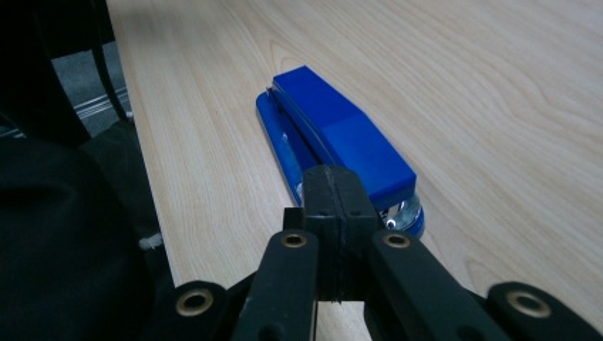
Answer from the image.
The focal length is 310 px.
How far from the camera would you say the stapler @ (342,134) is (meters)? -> Approx. 0.130m
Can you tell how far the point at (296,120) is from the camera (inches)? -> Approx. 6.4in
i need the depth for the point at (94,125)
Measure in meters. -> Approx. 1.183m
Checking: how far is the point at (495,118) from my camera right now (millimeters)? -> Approx. 196mm
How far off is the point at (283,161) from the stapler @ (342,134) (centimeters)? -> Approx. 5.8cm
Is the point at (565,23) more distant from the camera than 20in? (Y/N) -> N
